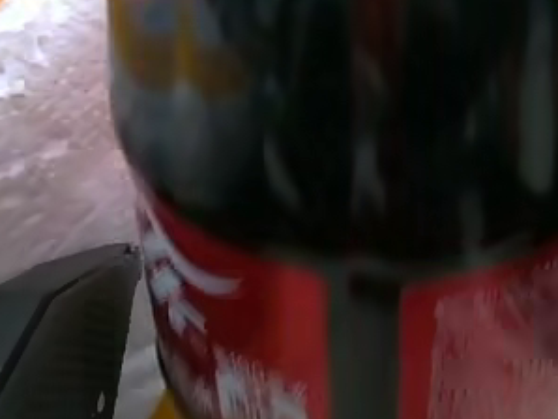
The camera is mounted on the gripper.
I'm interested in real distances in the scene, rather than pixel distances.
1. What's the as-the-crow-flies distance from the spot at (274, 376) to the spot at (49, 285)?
0.026 meters
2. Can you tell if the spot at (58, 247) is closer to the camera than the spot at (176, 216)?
Nope
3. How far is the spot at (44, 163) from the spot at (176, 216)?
0.028 meters
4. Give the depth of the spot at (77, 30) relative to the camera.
0.088 meters
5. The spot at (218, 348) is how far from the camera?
0.073 meters
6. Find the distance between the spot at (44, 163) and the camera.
0.086 meters
